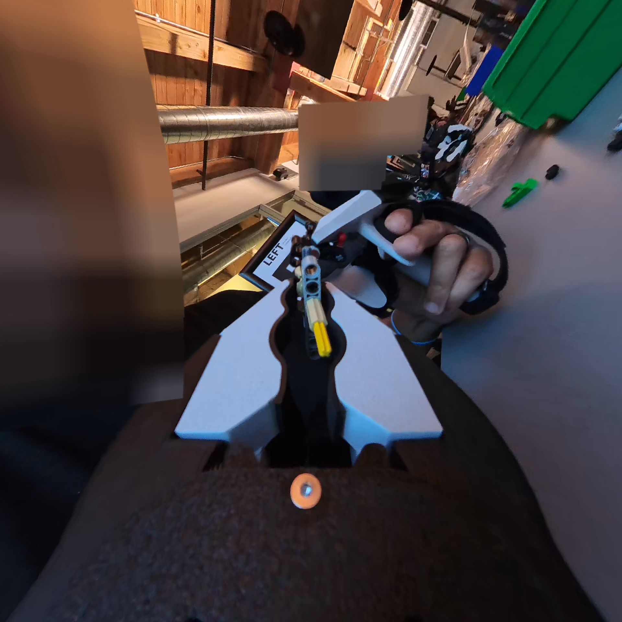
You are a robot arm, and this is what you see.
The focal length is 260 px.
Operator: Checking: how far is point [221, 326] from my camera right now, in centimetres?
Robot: Depth: 33.6 centimetres.
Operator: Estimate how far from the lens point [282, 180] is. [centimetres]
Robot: It's roughly 419.9 centimetres from the lens.
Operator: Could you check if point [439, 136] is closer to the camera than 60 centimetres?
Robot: nope
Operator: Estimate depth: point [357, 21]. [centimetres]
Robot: That's 464.9 centimetres.
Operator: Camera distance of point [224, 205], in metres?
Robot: The depth is 3.147 metres.
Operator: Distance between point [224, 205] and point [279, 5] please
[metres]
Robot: About 2.343 metres.
